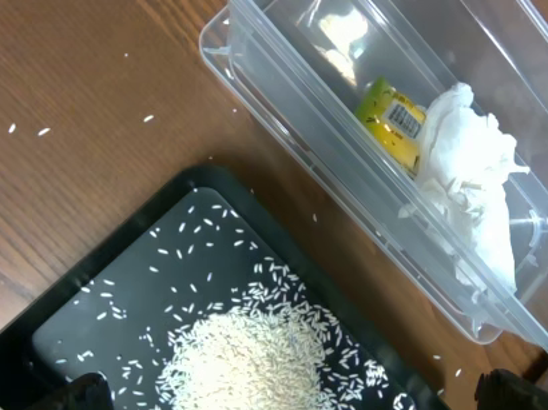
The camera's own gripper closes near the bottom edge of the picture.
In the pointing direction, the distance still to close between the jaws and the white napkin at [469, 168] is 22.5 cm.
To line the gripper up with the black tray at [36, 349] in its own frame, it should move 16.4 cm to the left and 11.3 cm down.
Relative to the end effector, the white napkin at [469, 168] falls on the right.
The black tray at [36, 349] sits 27.8 cm from the camera.
